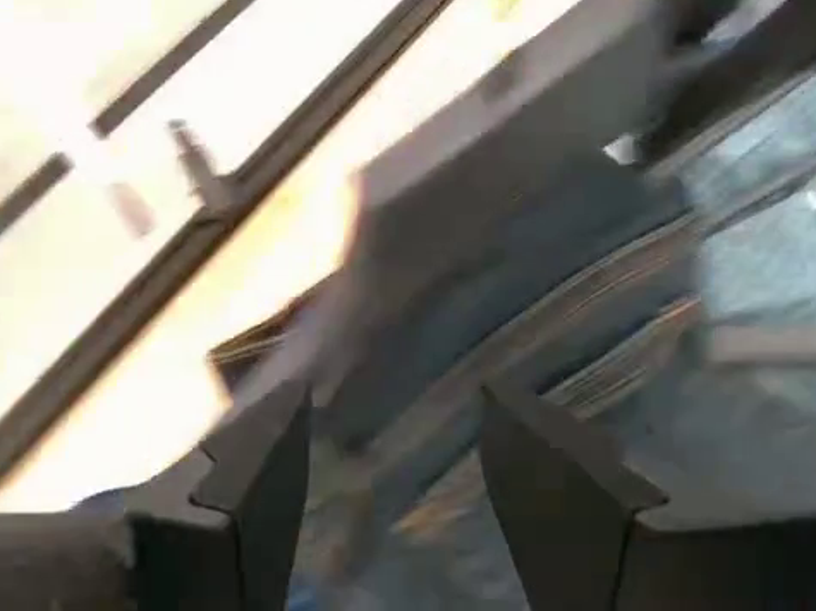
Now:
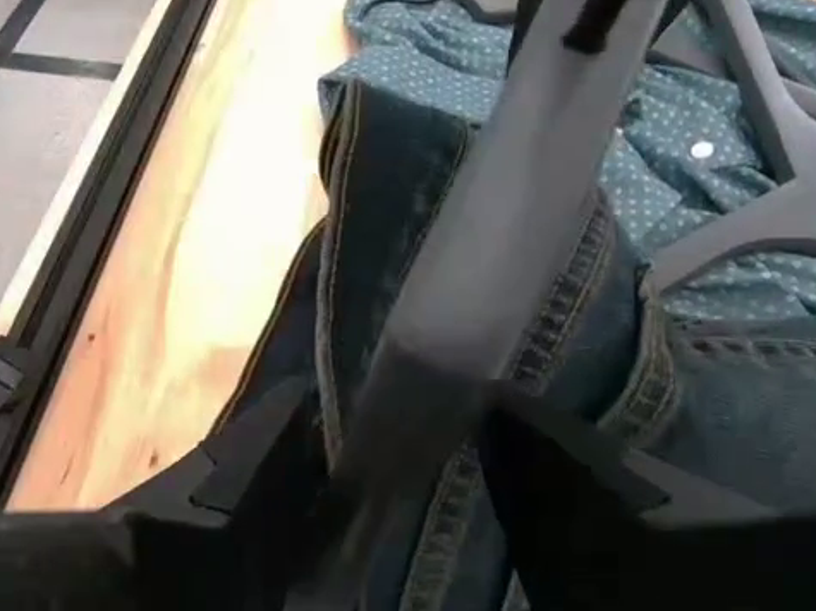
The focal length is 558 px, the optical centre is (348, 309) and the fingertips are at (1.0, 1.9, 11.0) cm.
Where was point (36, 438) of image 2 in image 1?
[223, 250]
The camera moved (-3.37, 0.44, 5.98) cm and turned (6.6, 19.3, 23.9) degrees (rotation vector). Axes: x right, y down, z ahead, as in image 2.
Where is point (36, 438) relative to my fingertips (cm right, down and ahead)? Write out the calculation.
Match in image 1: (223, 250)
Lens distortion: too large to triangulate
Estimated depth ≈ 24.2 cm
Right of the camera = (x - centre x) · depth / focal length = (36 - 348) · 24.2 / 558 = -13.5 cm
Down from the camera = (y - centre y) · depth / focal length = (438 - 309) · 24.2 / 558 = 5.6 cm
From the fingertips = (right, down, depth) - fingertips = (-13.5, 5.6, 24.2) - (1.0, 1.9, 11.0) = (-14.5, 3.7, 13.2) cm
Between the fingers? no
